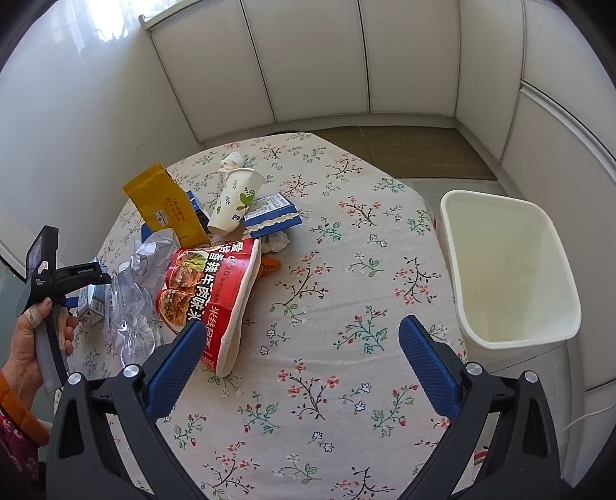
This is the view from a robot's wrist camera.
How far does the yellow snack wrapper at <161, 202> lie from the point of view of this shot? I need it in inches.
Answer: Close to 10.2 inches.
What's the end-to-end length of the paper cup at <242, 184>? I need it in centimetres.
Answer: My estimate is 9.1 centimetres.
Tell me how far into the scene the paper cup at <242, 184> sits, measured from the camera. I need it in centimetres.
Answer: Depth: 26.7 centimetres.
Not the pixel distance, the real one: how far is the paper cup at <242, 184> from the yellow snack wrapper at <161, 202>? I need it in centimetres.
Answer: About 11.1 centimetres apart.
